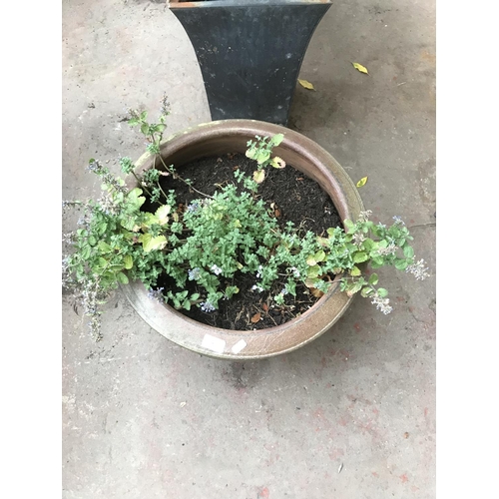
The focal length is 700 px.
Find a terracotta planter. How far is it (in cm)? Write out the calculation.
Pixel: (271, 335)
Edges: (234, 359), (267, 124)
Size in pixels = sqrt((267 - 234)^2 + (359 - 124)^2) = 237 px
Physical size: about 44.0 cm
Distance from the camera = focal length * physical size / size in pixels = 700 * 44.0 / 237 = 130.0 cm
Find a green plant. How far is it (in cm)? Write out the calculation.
Pixel: (216, 229)
Edges: (69, 235), (422, 261)
Size in pixels = sqrt((422 - 69)^2 + (261 - 235)^2) = 354 px
Physical size: about 65.1 cm
Distance from the camera = focal length * physical size / size in pixels = 700 * 65.1 / 354 = 128.7 cm
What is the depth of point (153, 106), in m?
1.827
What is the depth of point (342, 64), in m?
1.903
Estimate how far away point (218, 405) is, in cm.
156.5
